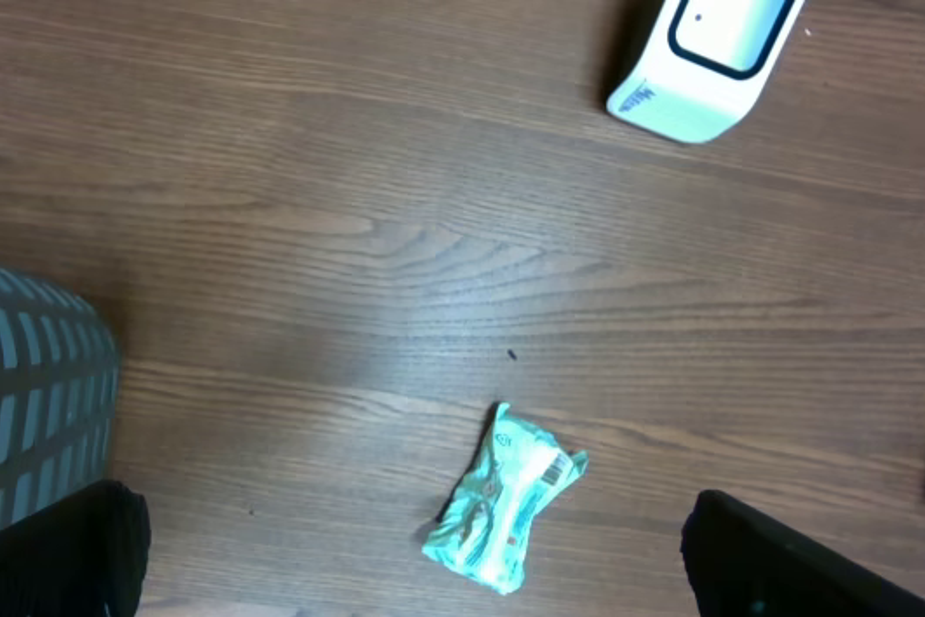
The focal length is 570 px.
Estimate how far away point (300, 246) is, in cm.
40.4
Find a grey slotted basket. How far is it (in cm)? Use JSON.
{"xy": [18, 339], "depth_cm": 22.1}
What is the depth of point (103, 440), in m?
0.364
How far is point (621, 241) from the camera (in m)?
0.437
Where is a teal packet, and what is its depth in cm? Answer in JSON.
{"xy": [525, 469], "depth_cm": 39.6}
